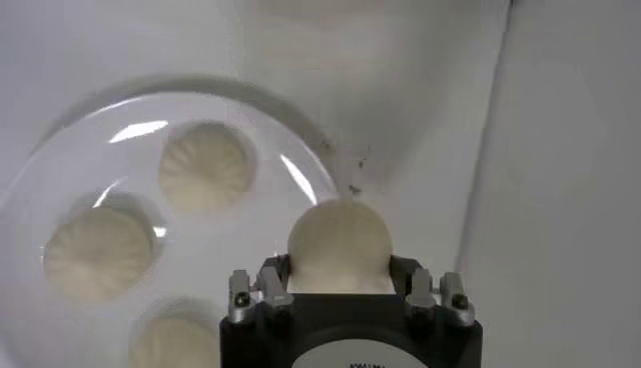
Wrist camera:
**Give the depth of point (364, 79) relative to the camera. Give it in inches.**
roughly 14.9 in

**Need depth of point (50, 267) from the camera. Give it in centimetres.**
roughly 27.1 cm

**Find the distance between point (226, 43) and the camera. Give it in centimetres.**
roughly 33.9 cm

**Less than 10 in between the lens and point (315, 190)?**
no

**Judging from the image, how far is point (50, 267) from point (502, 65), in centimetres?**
roughly 53.6 cm

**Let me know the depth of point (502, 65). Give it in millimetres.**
roughly 425 mm

